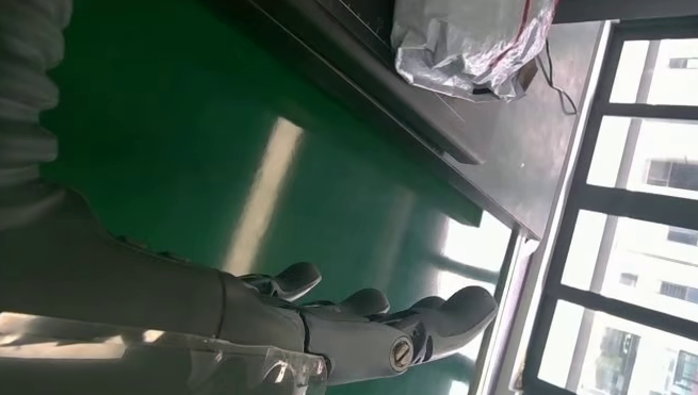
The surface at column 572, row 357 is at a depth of 1.757 meters.
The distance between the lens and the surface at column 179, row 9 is 0.270 meters.
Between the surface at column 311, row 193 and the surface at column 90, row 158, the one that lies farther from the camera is the surface at column 311, row 193.
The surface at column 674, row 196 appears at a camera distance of 1.694 meters.
